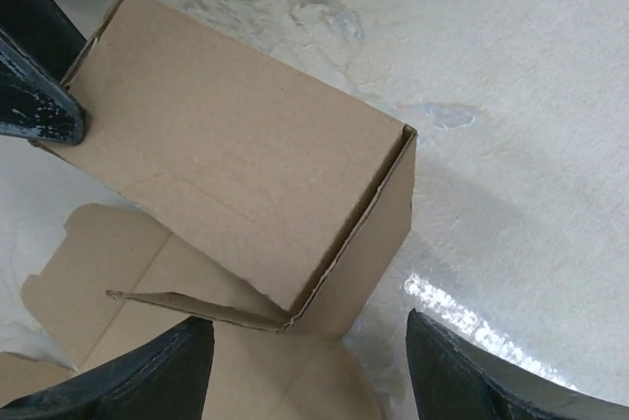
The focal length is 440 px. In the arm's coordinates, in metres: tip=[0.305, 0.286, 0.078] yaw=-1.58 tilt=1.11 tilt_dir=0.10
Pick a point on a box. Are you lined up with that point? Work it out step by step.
Box: pixel (279, 174)
Going straight down, the gripper lands at: (307, 321)
Gap right in the picture ~ 0.002 m
Gap up in the picture ~ 0.036 m
Picture right, in the arm's axes = (cos(yaw), sin(yaw)) = (cos(-1.58), sin(-1.58)) = (-0.009, -1.000)
Picture up, in the arm's axes = (-sin(yaw), cos(yaw)) = (1.000, -0.009)
Move = gap right * picture right + gap up * picture up = 0.002 * (-0.009, -1.000) + 0.036 * (1.000, -0.009) = (0.036, -0.002) m
Target = tip + move = (0.305, 0.286) + (0.036, -0.002) = (0.341, 0.284) m
Length of the move = sqrt(0.036**2 + (-0.002)**2) = 0.036 m
Lined up (within 0.02 m)? 0.036 >= 0.02, so no
